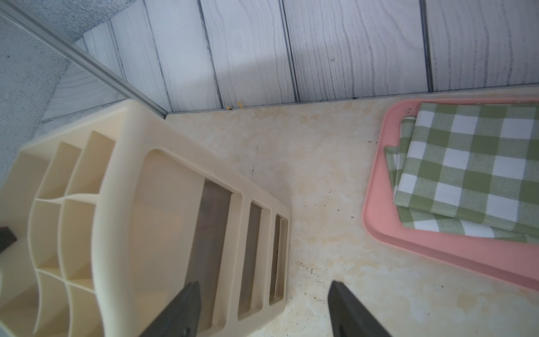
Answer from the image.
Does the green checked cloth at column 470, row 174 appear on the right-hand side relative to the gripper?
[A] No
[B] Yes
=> [B]
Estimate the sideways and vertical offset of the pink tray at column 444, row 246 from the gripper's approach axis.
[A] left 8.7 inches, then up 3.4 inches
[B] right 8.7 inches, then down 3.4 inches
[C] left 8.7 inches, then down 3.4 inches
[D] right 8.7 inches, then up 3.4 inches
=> [B]
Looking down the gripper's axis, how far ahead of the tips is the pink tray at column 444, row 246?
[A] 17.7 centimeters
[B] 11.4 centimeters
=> [B]
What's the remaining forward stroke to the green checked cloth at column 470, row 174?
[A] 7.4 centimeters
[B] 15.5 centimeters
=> [B]
